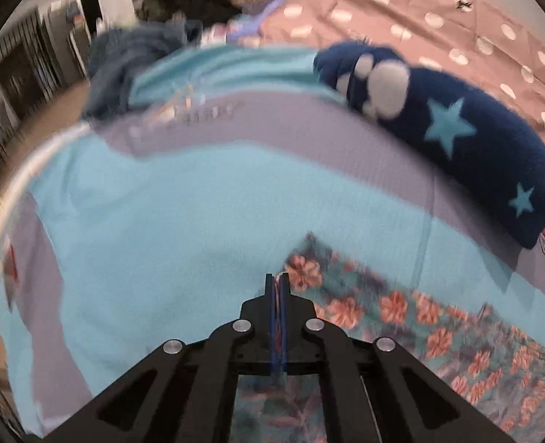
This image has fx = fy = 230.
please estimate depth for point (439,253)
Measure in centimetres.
13.0cm
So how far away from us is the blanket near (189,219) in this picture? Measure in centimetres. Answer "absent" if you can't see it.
16.4cm
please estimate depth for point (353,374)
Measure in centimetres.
5.2cm
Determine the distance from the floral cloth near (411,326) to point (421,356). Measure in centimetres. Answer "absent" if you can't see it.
2.1cm
